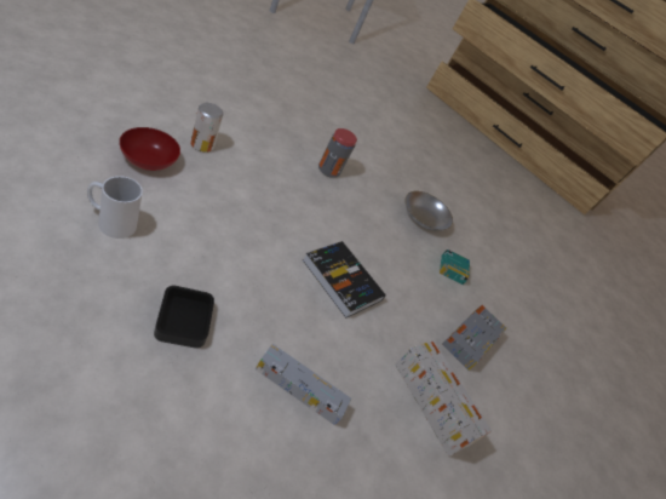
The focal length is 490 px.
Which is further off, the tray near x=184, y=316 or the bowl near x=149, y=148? the bowl
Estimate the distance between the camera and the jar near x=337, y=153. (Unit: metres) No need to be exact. around 1.4 meters
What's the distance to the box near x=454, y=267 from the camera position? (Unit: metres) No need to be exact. around 1.4 meters
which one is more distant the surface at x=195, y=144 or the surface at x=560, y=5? the surface at x=560, y=5
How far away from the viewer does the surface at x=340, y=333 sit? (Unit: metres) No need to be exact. around 1.1 meters
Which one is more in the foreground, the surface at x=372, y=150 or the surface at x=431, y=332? the surface at x=431, y=332
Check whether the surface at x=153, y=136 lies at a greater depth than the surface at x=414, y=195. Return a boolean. false
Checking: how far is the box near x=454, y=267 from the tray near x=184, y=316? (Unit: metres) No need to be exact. around 0.8 meters
